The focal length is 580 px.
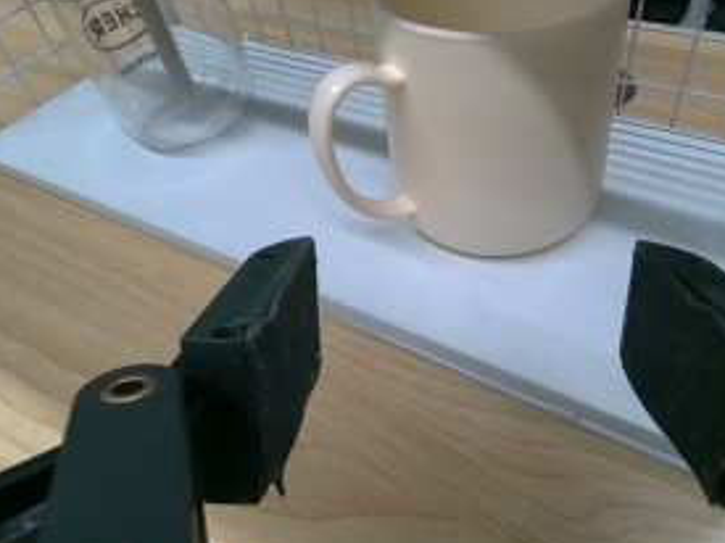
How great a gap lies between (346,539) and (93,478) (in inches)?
5.29

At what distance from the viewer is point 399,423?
0.649 feet

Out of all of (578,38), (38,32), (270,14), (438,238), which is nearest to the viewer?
(578,38)

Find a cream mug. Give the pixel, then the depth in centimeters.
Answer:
(502, 98), 16.5 centimeters

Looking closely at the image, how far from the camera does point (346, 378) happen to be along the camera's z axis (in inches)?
8.38

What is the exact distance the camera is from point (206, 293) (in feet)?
0.83

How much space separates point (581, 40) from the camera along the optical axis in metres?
0.15

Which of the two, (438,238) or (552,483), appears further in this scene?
(438,238)

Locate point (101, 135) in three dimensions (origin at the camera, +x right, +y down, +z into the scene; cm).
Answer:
(-13.7, -7.2, 31.9)

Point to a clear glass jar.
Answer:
(164,59)

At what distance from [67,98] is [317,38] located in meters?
0.16

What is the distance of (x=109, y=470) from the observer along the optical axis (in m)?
0.06

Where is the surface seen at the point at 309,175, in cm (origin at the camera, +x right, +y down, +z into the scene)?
(-2.3, -4.5, 26.9)

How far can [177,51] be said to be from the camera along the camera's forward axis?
0.26 m

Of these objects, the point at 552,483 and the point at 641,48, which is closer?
the point at 552,483

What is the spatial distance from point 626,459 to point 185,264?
0.20 m

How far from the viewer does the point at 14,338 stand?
0.836 ft

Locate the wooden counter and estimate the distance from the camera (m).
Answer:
(27,304), 0.268 m

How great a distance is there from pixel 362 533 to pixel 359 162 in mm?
161

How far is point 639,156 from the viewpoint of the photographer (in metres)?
0.24
